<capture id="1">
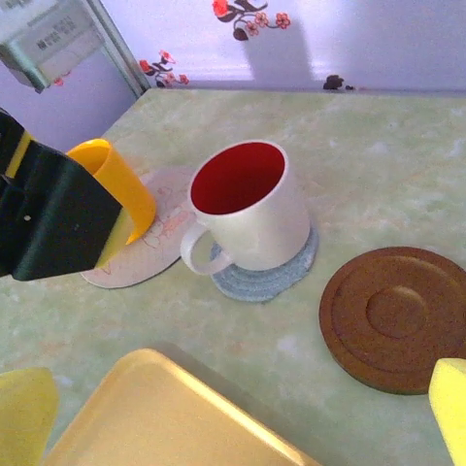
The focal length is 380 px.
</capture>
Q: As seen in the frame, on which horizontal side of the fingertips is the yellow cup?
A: left
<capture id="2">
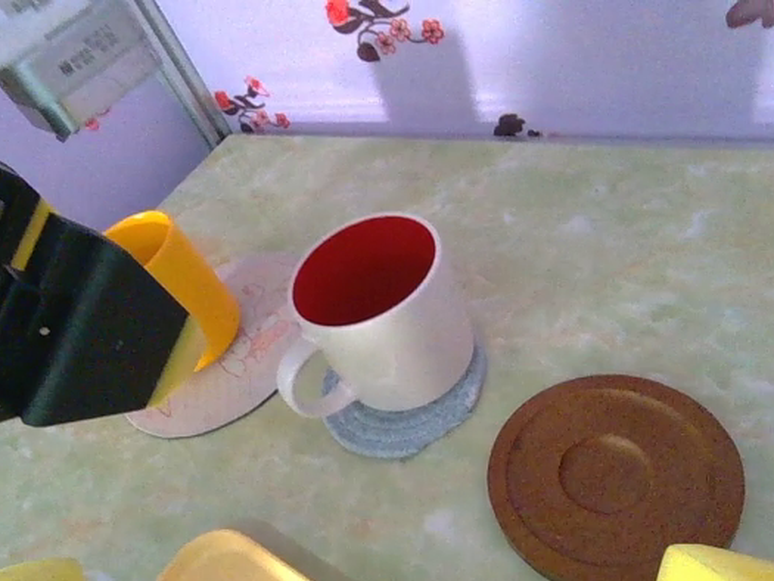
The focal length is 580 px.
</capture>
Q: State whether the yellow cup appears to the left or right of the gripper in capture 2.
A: left
